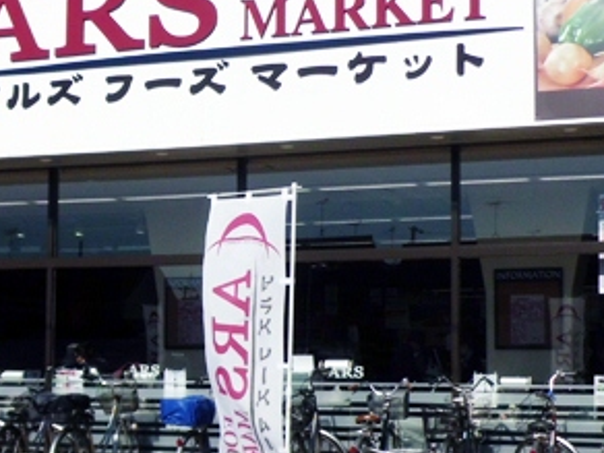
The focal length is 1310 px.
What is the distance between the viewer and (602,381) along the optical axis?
1339cm

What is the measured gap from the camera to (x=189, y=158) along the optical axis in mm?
15088

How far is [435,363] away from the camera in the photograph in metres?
14.0

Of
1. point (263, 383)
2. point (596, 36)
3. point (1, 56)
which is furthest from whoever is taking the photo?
point (1, 56)

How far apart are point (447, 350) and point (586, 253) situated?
178cm

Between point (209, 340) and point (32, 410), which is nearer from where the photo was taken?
point (209, 340)

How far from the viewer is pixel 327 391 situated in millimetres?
14425

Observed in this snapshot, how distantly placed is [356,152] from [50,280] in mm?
4047

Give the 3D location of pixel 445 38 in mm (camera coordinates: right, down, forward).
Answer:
(1463, -1916, 13357)

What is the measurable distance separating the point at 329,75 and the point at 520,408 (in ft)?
13.2

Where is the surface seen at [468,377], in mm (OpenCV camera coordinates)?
(1769, 1605, 13884)

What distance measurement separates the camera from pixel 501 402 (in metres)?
13.7

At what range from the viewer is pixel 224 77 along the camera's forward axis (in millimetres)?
14210

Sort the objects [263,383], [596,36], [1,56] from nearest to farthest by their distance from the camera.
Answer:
1. [263,383]
2. [596,36]
3. [1,56]

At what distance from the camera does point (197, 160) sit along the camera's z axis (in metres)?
15.2

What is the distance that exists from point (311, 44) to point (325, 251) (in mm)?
2331

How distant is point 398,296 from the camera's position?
1421 cm

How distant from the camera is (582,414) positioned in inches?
529

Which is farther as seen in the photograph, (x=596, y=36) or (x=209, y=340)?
(x=596, y=36)

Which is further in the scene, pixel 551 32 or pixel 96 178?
pixel 96 178

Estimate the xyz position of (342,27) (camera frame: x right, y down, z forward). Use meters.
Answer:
(0.42, -2.09, 13.79)

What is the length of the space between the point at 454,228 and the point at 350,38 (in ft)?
7.58

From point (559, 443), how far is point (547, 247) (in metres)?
2.15
